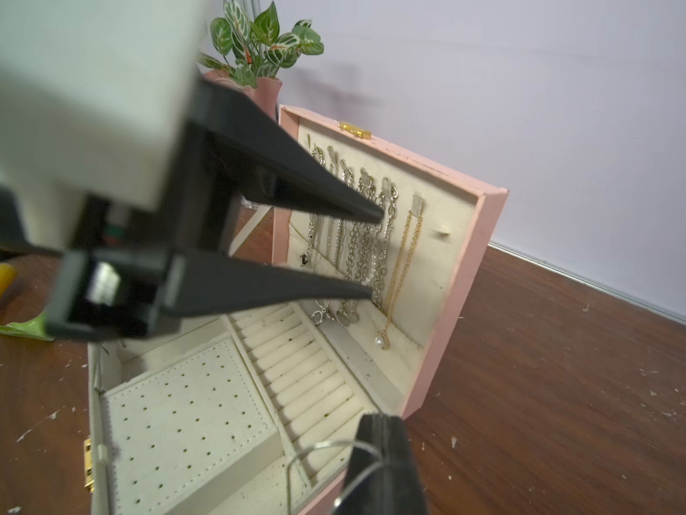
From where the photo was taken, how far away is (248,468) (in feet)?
0.722

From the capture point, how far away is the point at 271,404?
0.238 m

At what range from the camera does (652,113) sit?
0.335 m

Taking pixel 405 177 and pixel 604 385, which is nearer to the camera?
pixel 405 177

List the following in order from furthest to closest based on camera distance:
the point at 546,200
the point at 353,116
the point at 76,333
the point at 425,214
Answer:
1. the point at 353,116
2. the point at 546,200
3. the point at 425,214
4. the point at 76,333

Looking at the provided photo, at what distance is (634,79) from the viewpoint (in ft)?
1.103

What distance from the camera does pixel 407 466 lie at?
0.229ft

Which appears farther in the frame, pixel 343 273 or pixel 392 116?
pixel 392 116

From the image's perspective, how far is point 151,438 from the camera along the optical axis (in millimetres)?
224

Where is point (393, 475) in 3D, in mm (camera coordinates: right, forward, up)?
(12, 68, -48)

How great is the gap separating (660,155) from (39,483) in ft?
2.478

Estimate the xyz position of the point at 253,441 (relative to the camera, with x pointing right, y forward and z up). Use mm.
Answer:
(-65, 219, -127)

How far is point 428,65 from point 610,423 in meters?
0.561

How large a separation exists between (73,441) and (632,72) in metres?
0.738

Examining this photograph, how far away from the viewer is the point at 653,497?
0.234 metres

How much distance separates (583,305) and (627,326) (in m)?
0.057

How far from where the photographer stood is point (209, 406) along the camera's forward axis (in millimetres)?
241

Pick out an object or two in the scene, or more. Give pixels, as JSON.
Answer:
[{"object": "jewelry chain", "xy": [326, 444]}]
